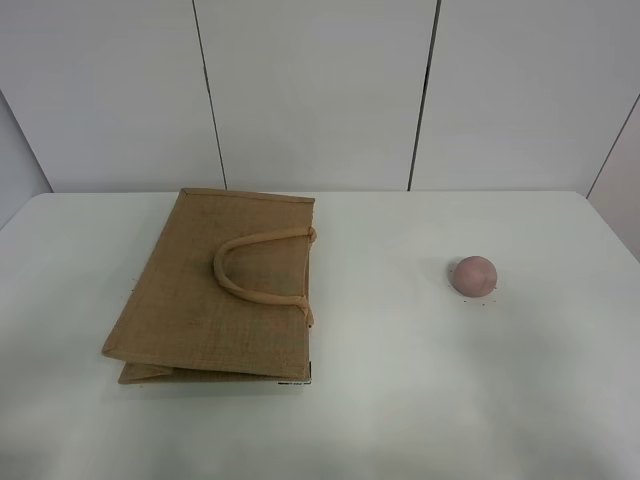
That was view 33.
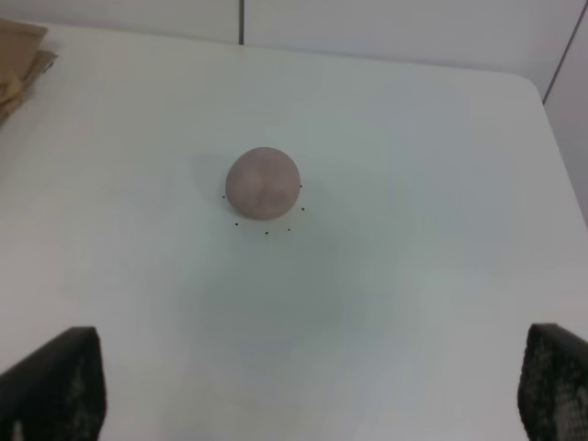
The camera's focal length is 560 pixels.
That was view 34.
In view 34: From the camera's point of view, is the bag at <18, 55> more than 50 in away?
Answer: No
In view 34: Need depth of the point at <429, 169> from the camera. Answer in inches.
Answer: 21.9
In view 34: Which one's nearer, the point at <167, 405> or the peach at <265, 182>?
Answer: point at <167, 405>
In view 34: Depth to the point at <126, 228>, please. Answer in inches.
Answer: 19.1
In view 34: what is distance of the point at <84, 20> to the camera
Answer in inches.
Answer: 27.5
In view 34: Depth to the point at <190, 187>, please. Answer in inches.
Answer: 20.5
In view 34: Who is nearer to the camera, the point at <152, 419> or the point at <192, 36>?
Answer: point at <152, 419>
